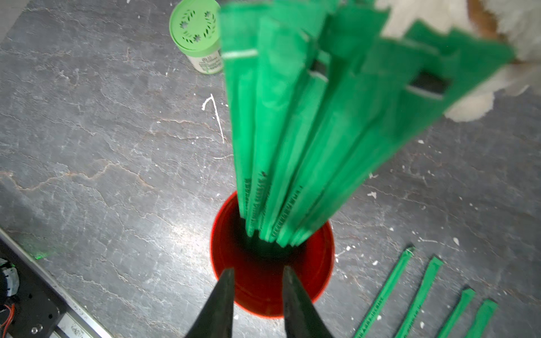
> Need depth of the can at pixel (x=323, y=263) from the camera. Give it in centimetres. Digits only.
14.7
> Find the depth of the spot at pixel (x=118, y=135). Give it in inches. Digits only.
11.0
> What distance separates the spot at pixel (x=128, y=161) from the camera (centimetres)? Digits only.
27.4
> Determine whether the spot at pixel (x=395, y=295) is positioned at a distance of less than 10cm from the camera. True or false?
False.
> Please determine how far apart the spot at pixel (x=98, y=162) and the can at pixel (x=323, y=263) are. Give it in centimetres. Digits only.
32.5
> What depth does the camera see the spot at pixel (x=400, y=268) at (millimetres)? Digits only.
235
